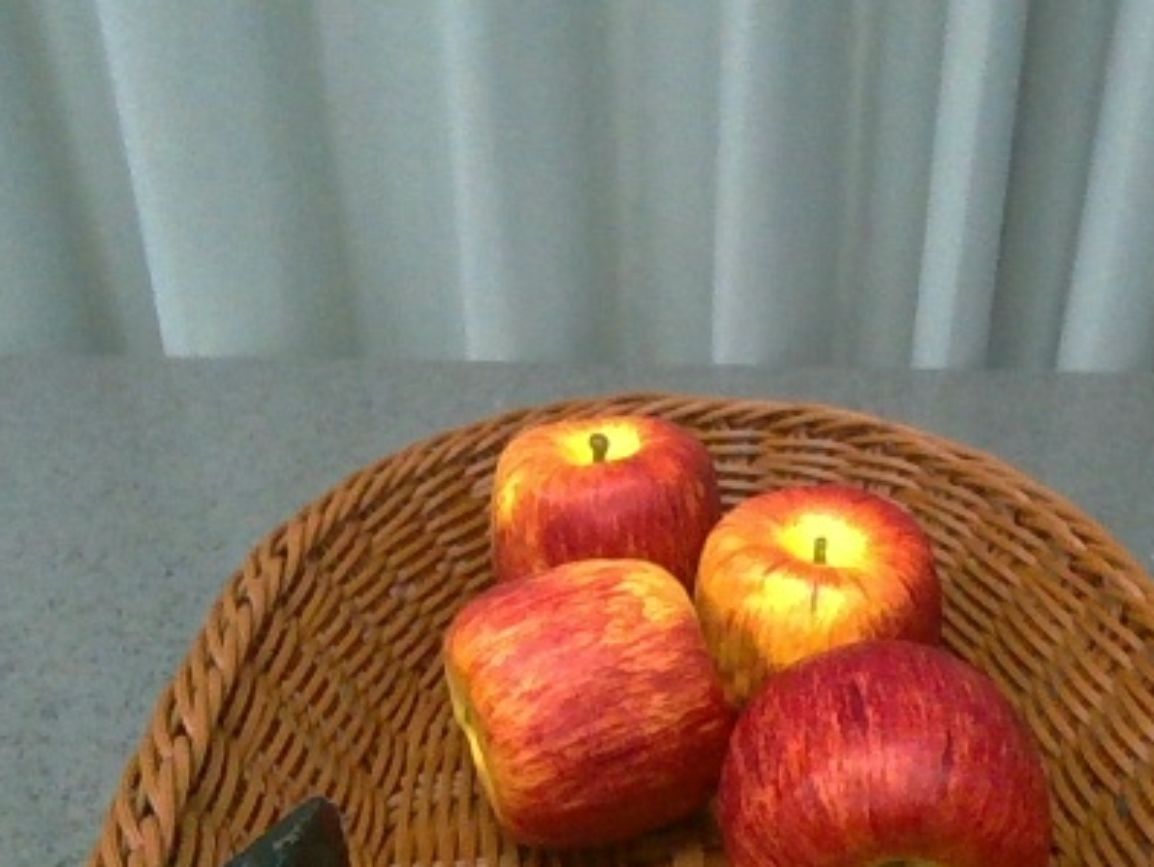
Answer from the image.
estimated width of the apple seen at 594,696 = 6cm
